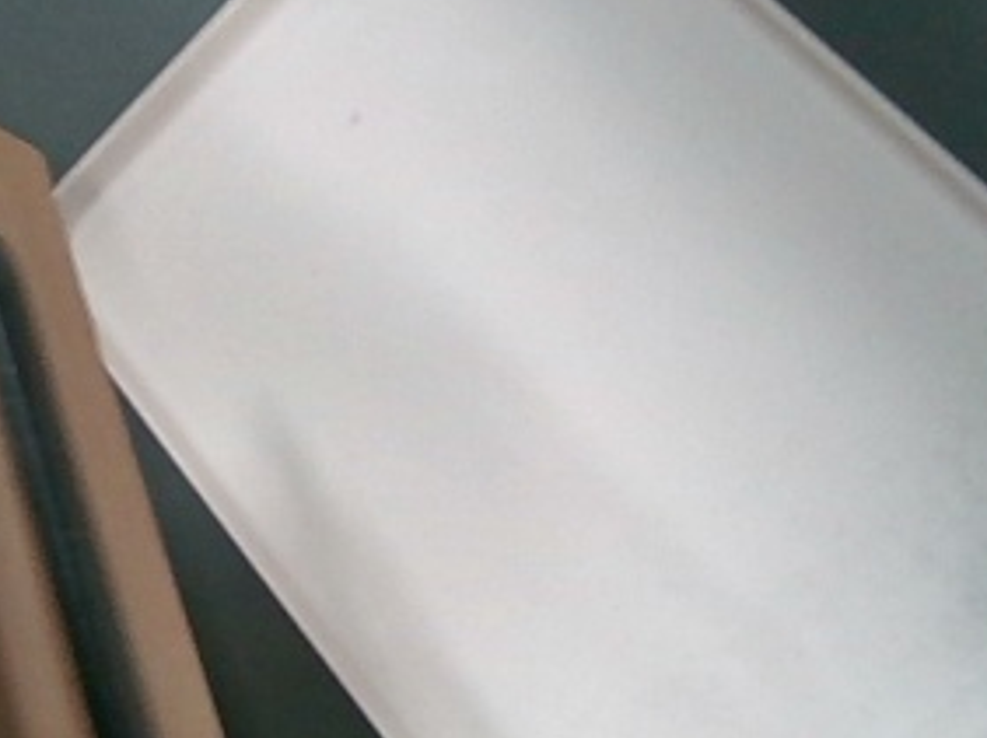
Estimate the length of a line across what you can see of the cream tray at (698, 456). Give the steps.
True size ≈ 27.0 cm
Opposite edges: (297, 622), (914, 128)
Apparent size = sqrt((914 - 297)^2 + (622 - 128)^2) = 790 px
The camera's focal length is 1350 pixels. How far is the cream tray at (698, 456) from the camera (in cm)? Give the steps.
Distance from the camera = focal length * true size / apparent size = 1350 * 27.0 / 790 = 46.1 cm
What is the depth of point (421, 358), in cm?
48.8
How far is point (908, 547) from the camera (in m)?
0.42
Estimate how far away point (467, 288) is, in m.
0.48
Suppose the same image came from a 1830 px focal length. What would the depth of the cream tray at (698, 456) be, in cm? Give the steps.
Distance from the camera = focal length * true size / apparent size = 1830 * 27.0 / 790 = 62.5 cm
